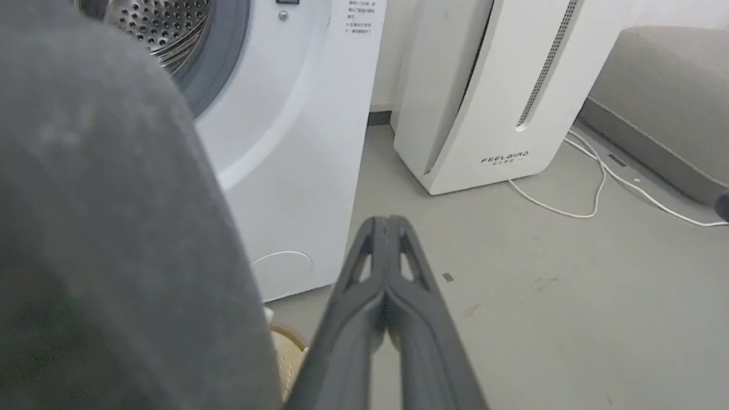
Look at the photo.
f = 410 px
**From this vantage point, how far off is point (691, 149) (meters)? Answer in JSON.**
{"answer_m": 1.059}

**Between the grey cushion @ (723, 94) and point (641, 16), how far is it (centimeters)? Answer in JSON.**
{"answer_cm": 46.3}

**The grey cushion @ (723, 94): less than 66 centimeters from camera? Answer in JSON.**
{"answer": false}

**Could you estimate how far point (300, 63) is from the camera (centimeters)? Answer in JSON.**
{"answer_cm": 41.8}

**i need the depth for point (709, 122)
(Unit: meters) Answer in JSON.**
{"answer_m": 1.007}

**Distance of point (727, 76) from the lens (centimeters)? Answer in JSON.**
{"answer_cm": 97.3}

